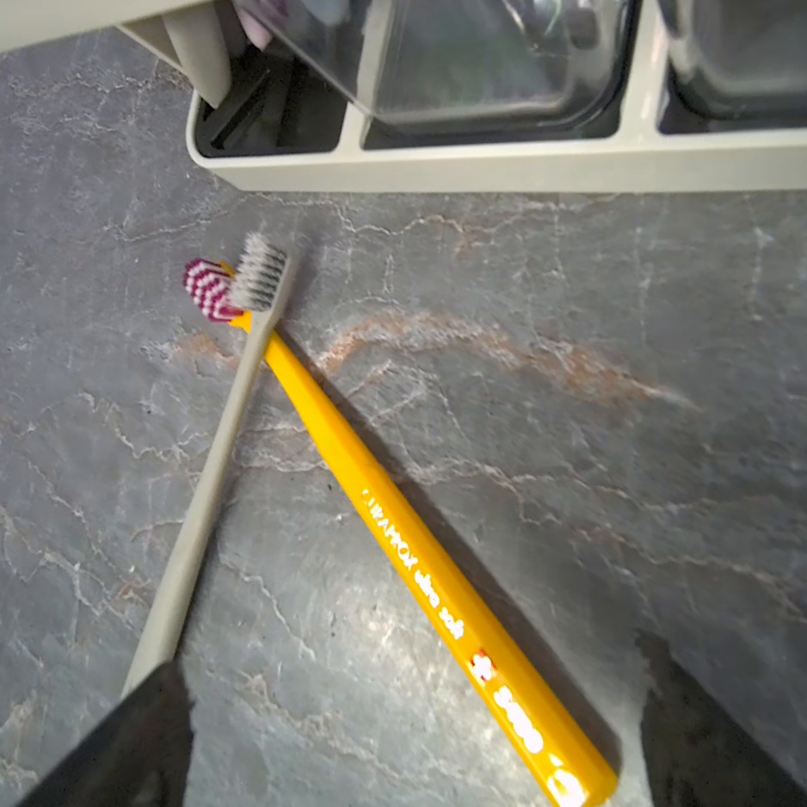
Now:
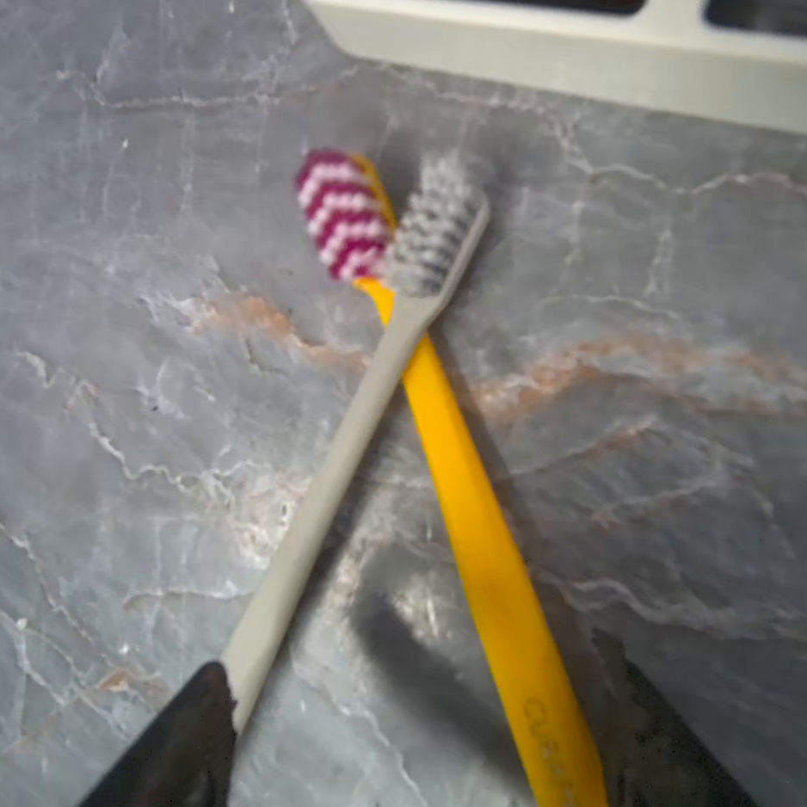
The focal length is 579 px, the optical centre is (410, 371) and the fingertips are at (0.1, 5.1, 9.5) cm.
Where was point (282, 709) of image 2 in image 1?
[214, 586]
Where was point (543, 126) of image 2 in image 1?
[332, 211]
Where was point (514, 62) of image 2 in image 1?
[303, 181]
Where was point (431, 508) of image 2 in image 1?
[287, 439]
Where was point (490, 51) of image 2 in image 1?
[290, 178]
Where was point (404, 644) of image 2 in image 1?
[276, 528]
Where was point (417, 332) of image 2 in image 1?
[269, 334]
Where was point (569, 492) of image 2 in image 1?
[353, 414]
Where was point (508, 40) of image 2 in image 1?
[293, 171]
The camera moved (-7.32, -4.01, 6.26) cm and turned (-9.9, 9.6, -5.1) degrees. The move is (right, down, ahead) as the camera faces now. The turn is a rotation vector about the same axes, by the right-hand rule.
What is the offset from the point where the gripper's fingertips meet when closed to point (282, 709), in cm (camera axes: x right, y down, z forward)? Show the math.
Match in image 1: (214, 586)
Lens distortion: small
Corrected for the turn = (214, 586) rotated by (9.9, -9.6, 5.1) degrees = (96, 467)
Disparity in y = 467 - 709 = -242 px
Pixels from centre = 467 - 371 = 96 px
Depth = (focal length × move down - pixels from centre × move ahead) / disparity = (579 × (-4.01) - 96 × 6.26) / (-242) = (-2321.79 - 600.96) / (-242) = -2922.75 / (-242) = 12.1 cm
Right of the camera ≈ -2.7 cm
Down from the camera ≈ 6.6 cm
Offset = (right, down, depth) - fingertips = (-2.7, 6.6, 12.1) - (0.1, 5.1, 9.5) = (-2.8, 1.5, 2.6) cm
Between the fingers? no
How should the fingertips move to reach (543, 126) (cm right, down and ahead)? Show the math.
Match in image 1: (332, 211)
Lens distortion: small
Corrected for the turn = (332, 211) rotated by (9.9, -9.6, 5.1) degrees = (242, 76)
Disparity in x = 242 - 543 = -301 px
Pixels from centre = 242 - 410 = -168 px
Depth = (focal length × move right - pixels from centre × move ahead) / disparity = (579 × (-7.32) - (-168) × 6.26) / (-301) = (-4238.28 - (-1051.68)) / (-301) = -3186.6 / (-301) = 10.6 cm
Right of the camera ≈ 2.4 cm
Down from the camera ≈ -4.2 cm
Offset = (right, down, depth) - fingertips = (2.4, -4.2, 10.6) - (0.1, 5.1, 9.5) = (2.3, -9.3, 1.1) cm
Between the fingers? no
